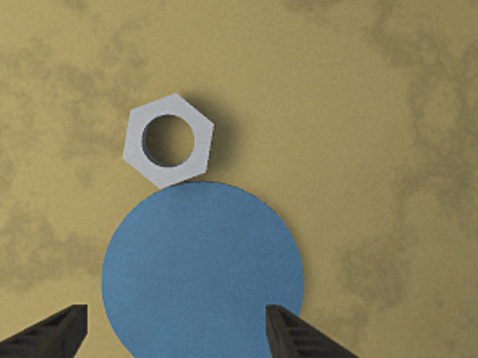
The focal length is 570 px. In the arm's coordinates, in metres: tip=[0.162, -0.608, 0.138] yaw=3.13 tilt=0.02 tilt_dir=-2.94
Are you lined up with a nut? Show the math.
Nut: at (146, 162)
Where the gripper would land: (184, 239)
Offset right in the picture ≈ -0.016 m
Offset up in the picture ≈ 0.039 m
Picture right, in the arm's axes = (cos(yaw), sin(yaw)) = (cos(3.13), sin(3.13)) = (-1.000, 0.012)
Picture up, in the arm's axes = (-sin(yaw), cos(yaw)) = (-0.012, -1.000)
Move = offset right · picture right + offset up · picture up = -0.016 · (-1.000, 0.012) + 0.039 · (-0.012, -1.000) = (0.016, -0.039) m
Target = tip + move = (0.162, -0.608) + (0.016, -0.039) = (0.178, -0.647) m
Distance to move = √(0.016² + (-0.039)²) = 0.042 m
Lined up (within 0.02 m)? 0.042 ≥ 0.02, so no
